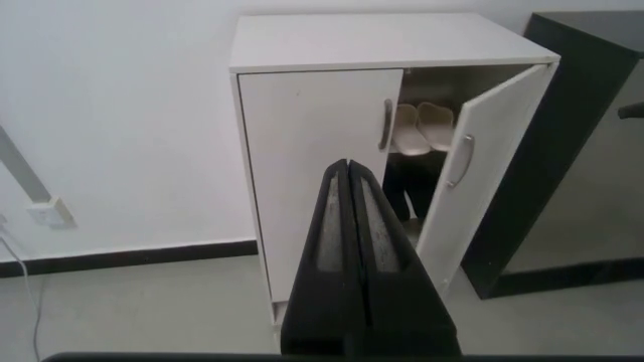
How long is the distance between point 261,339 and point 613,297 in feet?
3.705

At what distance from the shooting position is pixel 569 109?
643 mm

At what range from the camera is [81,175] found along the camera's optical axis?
2.675ft

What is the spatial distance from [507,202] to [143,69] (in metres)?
0.896

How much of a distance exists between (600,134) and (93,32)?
984mm

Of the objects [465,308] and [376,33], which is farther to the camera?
[465,308]

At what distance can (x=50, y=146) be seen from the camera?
755 millimetres

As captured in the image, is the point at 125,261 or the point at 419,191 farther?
the point at 125,261

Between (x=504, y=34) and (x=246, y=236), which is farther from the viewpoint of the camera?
(x=246, y=236)

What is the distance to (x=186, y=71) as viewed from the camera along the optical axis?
27.30 inches

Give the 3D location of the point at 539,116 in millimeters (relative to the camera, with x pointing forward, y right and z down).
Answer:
(713, 475, -151)

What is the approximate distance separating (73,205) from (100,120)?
11.53 inches

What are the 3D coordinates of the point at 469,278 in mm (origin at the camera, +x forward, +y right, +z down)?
(1039, 467, 292)

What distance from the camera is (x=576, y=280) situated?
1086mm

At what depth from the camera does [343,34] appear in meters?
0.541

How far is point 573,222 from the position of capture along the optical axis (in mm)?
831

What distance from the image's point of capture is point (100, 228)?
936 mm

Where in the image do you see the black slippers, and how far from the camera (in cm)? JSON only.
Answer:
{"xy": [400, 186], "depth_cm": 86.2}
